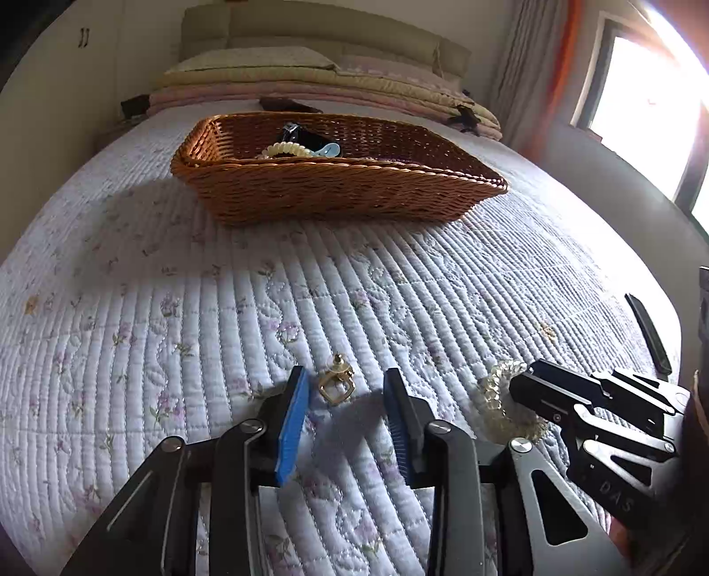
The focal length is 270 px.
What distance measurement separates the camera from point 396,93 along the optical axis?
36.79 inches

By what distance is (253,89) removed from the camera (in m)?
0.751

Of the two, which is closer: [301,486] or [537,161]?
[301,486]

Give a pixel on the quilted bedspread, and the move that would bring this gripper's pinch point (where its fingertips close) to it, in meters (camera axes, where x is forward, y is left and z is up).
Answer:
[177,310], offset (0.003, 0.096, 0.030)

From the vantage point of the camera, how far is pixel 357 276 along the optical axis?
0.581 feet

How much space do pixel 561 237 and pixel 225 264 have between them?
47.6cm

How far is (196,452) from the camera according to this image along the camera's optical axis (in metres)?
0.065

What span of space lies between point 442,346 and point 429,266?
0.070m

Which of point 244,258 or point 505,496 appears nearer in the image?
point 505,496

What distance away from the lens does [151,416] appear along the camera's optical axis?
0.304 feet

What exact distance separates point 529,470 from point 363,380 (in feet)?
0.289

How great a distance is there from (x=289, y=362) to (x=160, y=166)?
12.77 inches

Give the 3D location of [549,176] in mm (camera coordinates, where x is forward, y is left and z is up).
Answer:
(930, -950, 601)

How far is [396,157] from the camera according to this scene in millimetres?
324

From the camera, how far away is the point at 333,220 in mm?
215

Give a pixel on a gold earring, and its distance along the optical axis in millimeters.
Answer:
[336, 384], 124 millimeters

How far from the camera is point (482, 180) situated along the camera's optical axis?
0.648 ft

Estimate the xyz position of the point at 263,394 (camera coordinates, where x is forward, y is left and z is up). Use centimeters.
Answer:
(11.4, 3.8, -4.1)

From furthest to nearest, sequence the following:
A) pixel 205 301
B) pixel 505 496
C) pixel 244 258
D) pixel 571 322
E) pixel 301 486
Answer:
pixel 571 322 → pixel 244 258 → pixel 205 301 → pixel 301 486 → pixel 505 496
